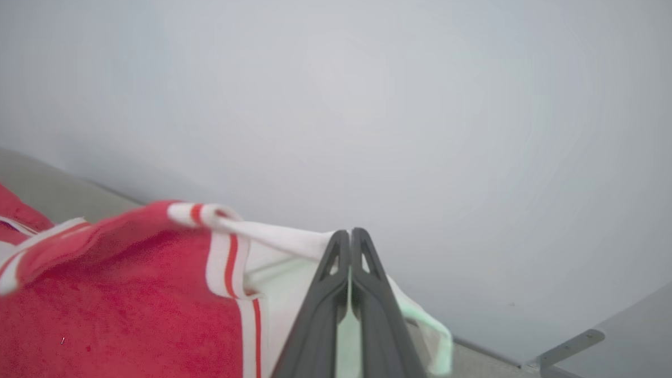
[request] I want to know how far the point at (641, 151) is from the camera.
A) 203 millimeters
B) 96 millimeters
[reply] A) 203 millimeters
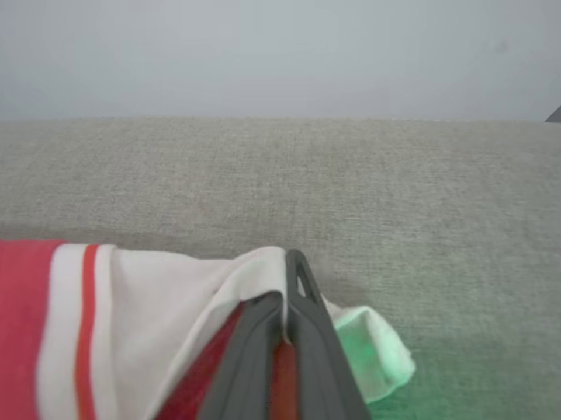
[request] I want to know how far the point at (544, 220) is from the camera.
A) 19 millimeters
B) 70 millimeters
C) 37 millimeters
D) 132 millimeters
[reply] D) 132 millimeters
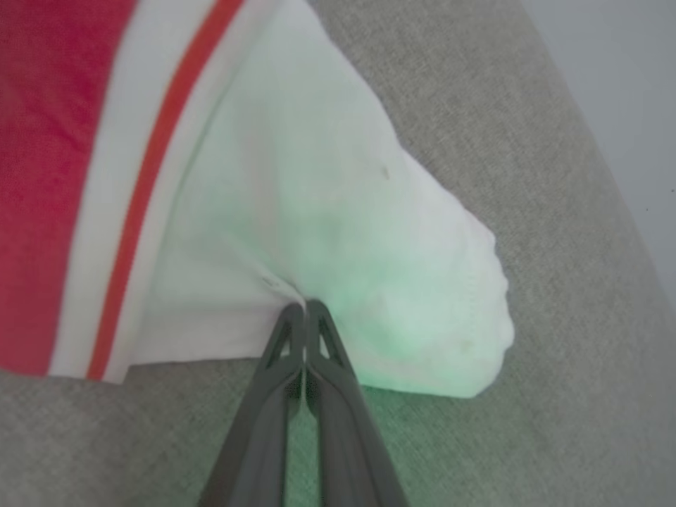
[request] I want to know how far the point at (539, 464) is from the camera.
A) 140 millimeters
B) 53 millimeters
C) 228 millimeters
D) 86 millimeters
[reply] A) 140 millimeters
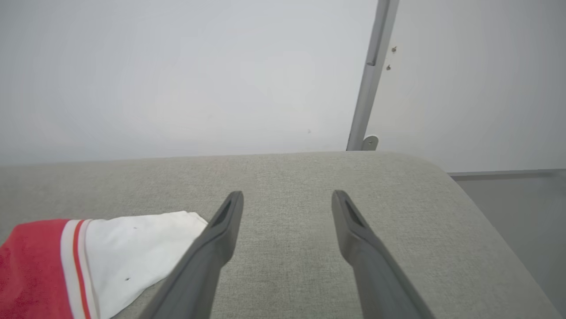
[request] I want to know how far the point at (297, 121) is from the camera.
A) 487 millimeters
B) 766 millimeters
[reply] A) 487 millimeters
